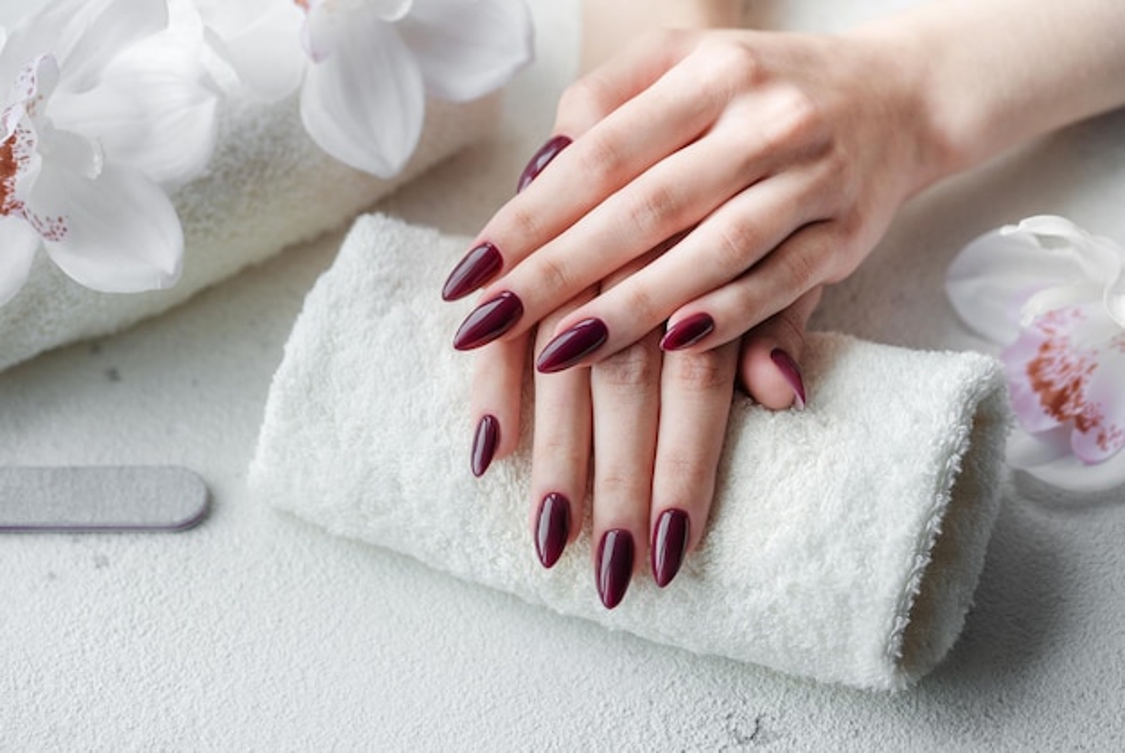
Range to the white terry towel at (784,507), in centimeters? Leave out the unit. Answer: 69.3
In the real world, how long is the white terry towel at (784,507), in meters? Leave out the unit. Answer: 0.255
